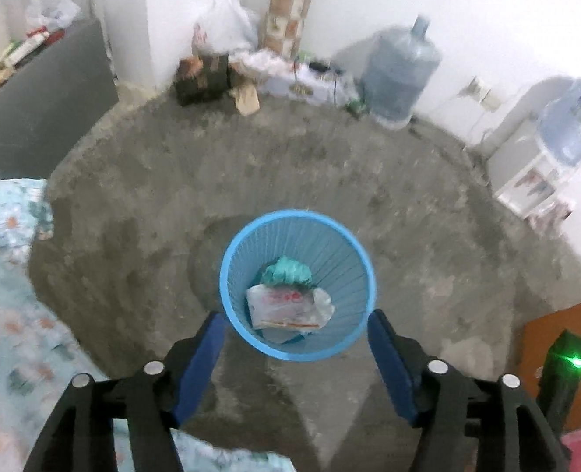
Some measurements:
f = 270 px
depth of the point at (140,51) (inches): 28.3
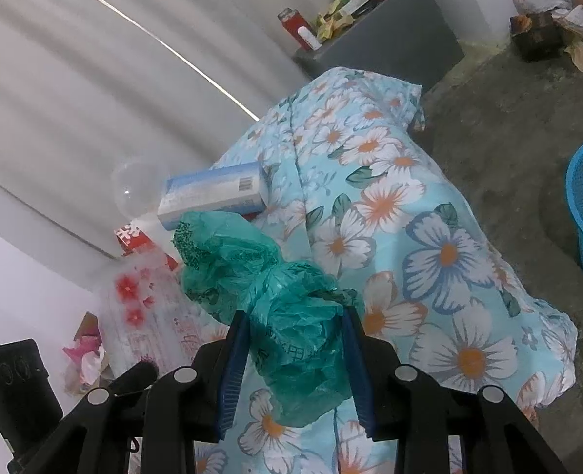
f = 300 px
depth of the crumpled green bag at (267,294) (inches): 4.7
